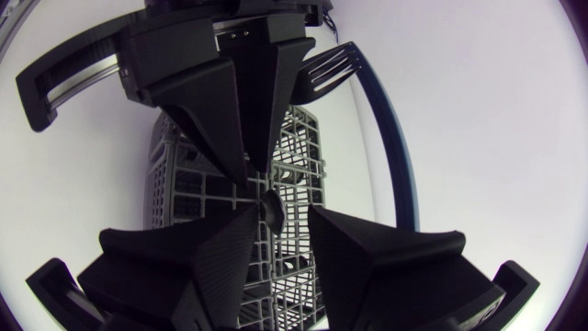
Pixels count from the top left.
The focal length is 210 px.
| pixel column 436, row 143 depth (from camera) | 0.50 m |
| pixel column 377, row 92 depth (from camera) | 0.10 m |
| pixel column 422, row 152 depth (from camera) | 0.53 m |
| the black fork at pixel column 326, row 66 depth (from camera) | 0.12 m |
